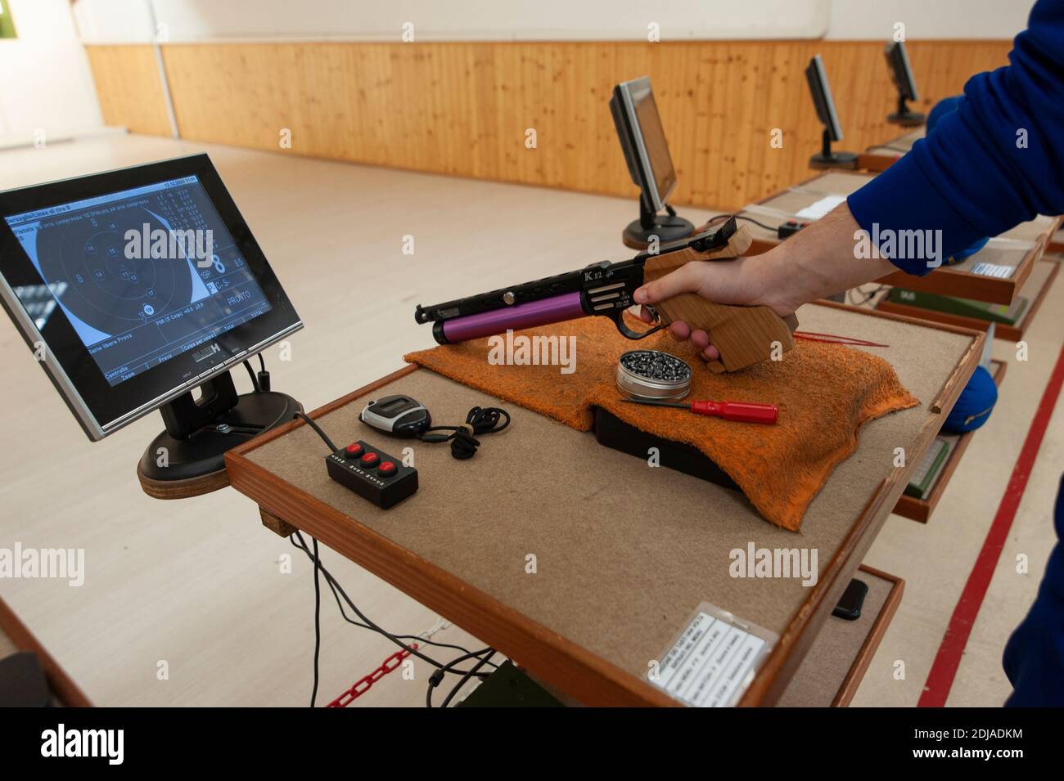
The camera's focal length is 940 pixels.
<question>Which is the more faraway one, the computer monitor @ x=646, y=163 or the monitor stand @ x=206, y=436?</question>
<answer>computer monitor</answer>
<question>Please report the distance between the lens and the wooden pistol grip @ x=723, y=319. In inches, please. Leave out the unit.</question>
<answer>33.1</answer>
